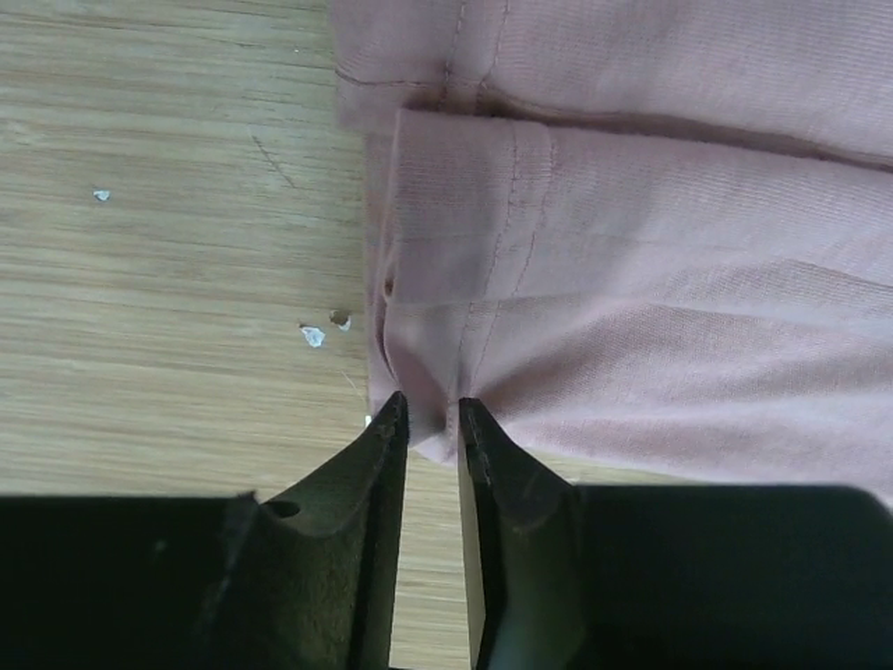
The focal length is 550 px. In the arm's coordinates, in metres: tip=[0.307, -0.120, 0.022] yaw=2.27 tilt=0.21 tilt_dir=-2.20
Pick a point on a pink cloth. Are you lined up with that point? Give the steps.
Pink cloth: at (649, 271)
Spot straight below the gripper: (437, 383)
Gap right in the picture ≈ 0.047 m
Gap up in the picture ≈ 0.045 m
Picture right, in the arm's axes = (cos(yaw), sin(yaw)) = (cos(2.27), sin(2.27)) = (-0.644, 0.765)
Picture up, in the arm's axes = (-sin(yaw), cos(yaw)) = (-0.765, -0.644)
Move = gap right × picture right + gap up × picture up = 0.047 × (-0.644, 0.765) + 0.045 × (-0.765, -0.644) = (-0.065, 0.007) m
Goal = tip + move = (0.307, -0.120) + (-0.065, 0.007) = (0.242, -0.113) m
Distance to move = √((-0.065)² + 0.007²) = 0.065 m
Lined up (within 0.02 m)? 0.065 ≥ 0.02, so no
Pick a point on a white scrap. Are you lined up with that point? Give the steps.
White scrap: at (314, 335)
Spot straight below the gripper: (437, 383)
Gap right in the picture ≈ -0.033 m
Gap up in the picture ≈ 0.013 m
Picture right, in the arm's axes = (cos(yaw), sin(yaw)) = (cos(2.27), sin(2.27)) = (-0.644, 0.765)
Picture up, in the arm's axes = (-sin(yaw), cos(yaw)) = (-0.765, -0.644)
Move = gap right × picture right + gap up × picture up = -0.033 × (-0.644, 0.765) + 0.013 × (-0.765, -0.644) = (0.011, -0.034) m
Goal = tip + move = (0.307, -0.120) + (0.011, -0.034) = (0.318, -0.154) m
Distance to move = √(0.011² + (-0.034)²) = 0.036 m
Lined up (within 0.02 m)? 0.036 ≥ 0.02, so no
